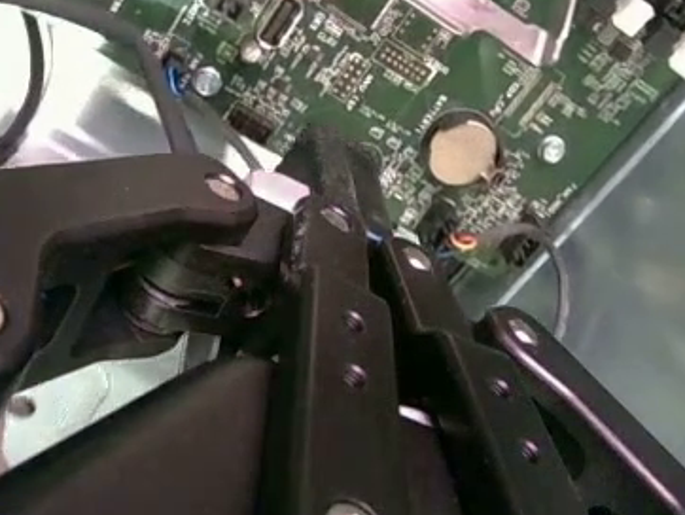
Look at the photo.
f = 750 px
The coin battery located at <460, 148> and the spot at <222, 97> sit about 2.7 inches from each other.
Between the spot at <617, 42> and the spot at <294, 510>, the distance is 7.2 inches.
The actual distance between the spot at <10, 214> and the spot at <248, 36> is close to 4.7 inches.
As the crow flies, the spot at <375, 266> to the spot at <602, 269> is 4.6 inches.
The image puts the coin battery located at <460, 148> at a depth of 8.5 inches.
The scene depth at the spot at <10, 214> is 3.2 inches.
